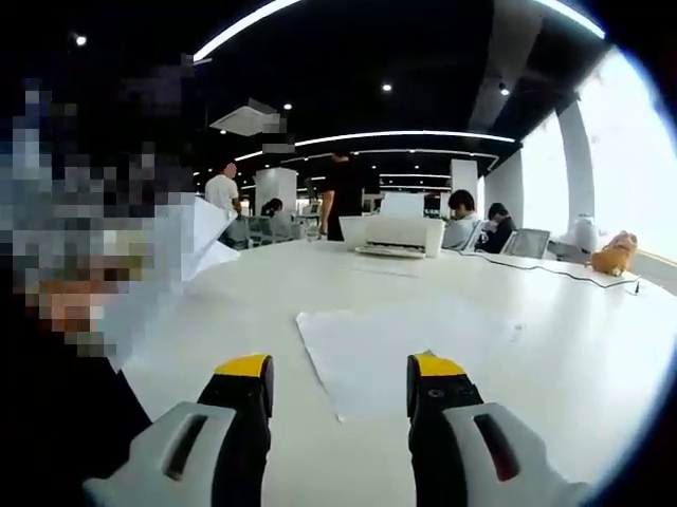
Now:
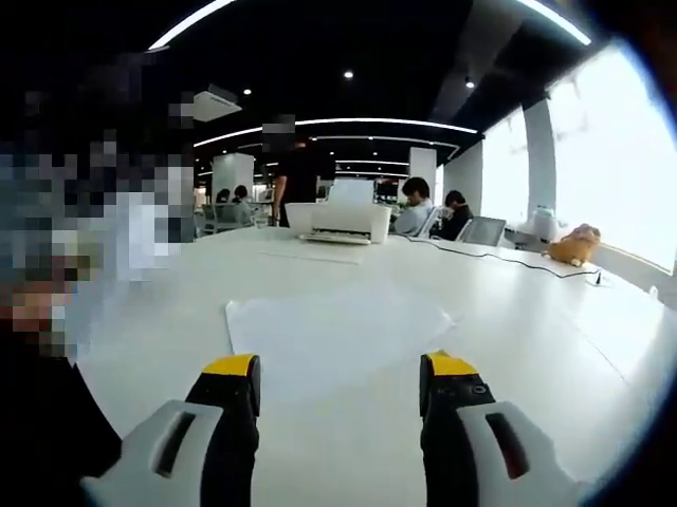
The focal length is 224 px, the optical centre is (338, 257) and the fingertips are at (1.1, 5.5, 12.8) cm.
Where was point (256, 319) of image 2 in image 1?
[327, 330]
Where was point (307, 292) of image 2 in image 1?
[375, 303]
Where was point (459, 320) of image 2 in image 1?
[515, 333]
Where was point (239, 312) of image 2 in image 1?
[310, 322]
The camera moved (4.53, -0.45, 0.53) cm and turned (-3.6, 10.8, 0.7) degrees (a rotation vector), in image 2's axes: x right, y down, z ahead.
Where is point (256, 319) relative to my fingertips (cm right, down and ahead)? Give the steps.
Same point in image 1: (327, 330)
Lens distortion: too large to triangulate
Estimated depth ≈ 28.1 cm
Right of the camera ≈ -11.2 cm
Down from the camera ≈ 8.5 cm
From the fingertips = (right, down, depth) − fingertips = (-11.2, 8.5, 28.1) − (1.1, 5.5, 12.8) = (-12.3, 3.0, 15.3) cm
Is that point where the fingertips would close? no
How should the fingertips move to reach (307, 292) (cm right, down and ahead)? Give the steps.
Same point in image 1: (375, 303)
Lens distortion: small
With the camera's turn undone = (375, 303) rotated by (3.6, -10.8, -0.7) degrees = (333, 288)
Shift in x = 333 − 307 = 26 px
Pixels from centre = 333 − 338 = -5 px
Depth = (focal length × move right − pixels from centre × move ahead) / shift = (224 × 4.53 − (-5) × 0.53) / 26 = (1014.72 − (-2.65)) / 26 = 1017.37 / 26 = 39.1 cm
Right of the camera ≈ -5.6 cm
Down from the camera ≈ 6.1 cm
From the fingertips = (right, down, depth) − fingertips = (-5.6, 6.1, 39.1) − (1.1, 5.5, 12.8) = (-6.7, 0.6, 26.3) cm
Is that point where the fingertips would close? no
